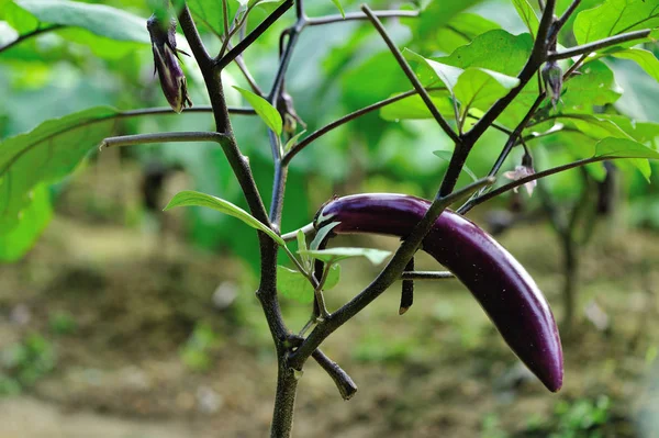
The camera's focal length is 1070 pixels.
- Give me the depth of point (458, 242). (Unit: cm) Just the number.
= 82.4
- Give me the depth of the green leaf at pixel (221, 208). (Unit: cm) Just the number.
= 82.3
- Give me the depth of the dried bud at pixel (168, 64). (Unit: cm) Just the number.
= 82.3
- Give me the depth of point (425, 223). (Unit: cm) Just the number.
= 80.5
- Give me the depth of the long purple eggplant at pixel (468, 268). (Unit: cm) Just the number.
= 82.3
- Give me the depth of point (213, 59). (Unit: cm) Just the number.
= 87.2
